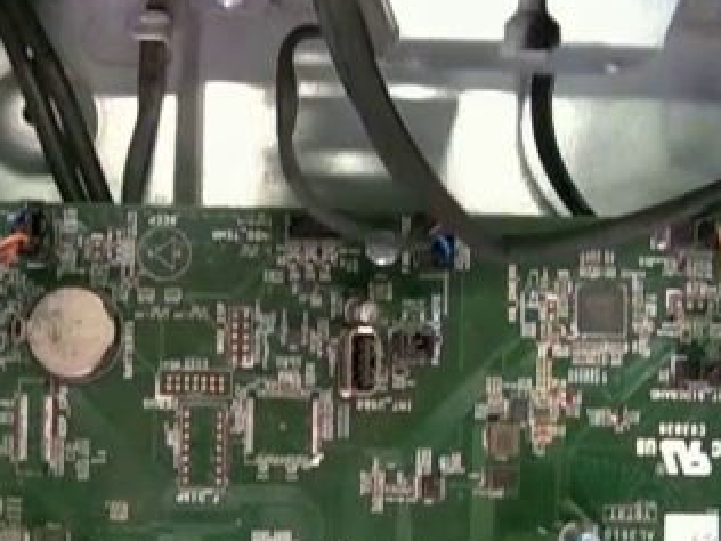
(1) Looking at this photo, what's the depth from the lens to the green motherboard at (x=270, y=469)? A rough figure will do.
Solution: 8 in.
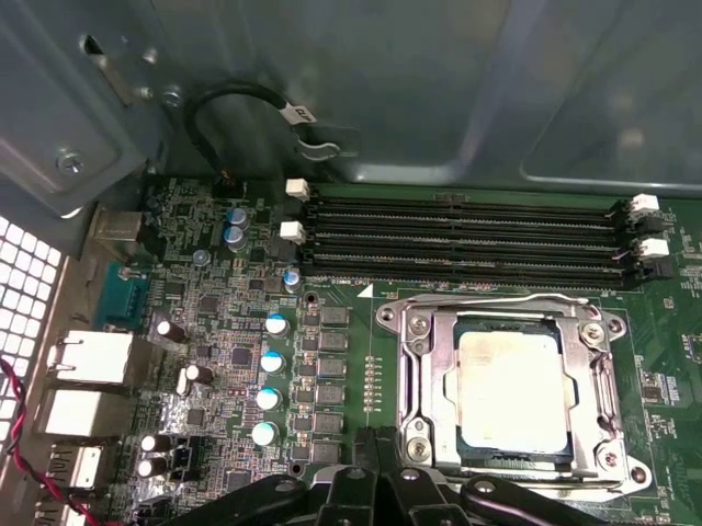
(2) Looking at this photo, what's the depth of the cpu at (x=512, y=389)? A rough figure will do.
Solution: 6 in.
